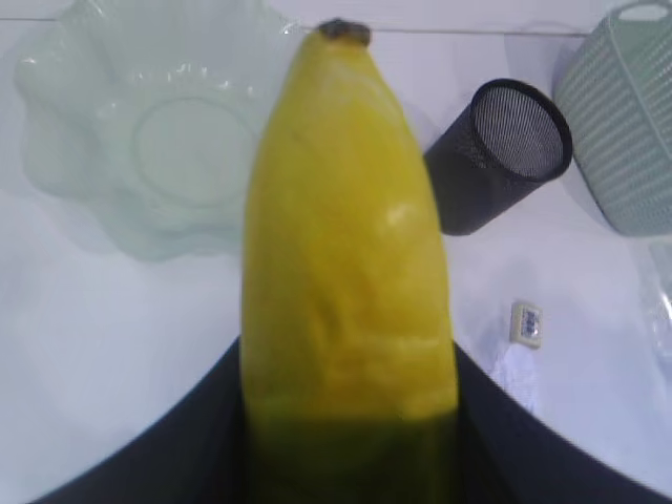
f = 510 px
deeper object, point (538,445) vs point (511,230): point (511,230)
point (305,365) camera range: 7.9 cm
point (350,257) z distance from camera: 7.8 cm
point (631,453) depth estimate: 41.4 cm
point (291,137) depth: 8.3 cm
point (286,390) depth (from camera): 8.0 cm
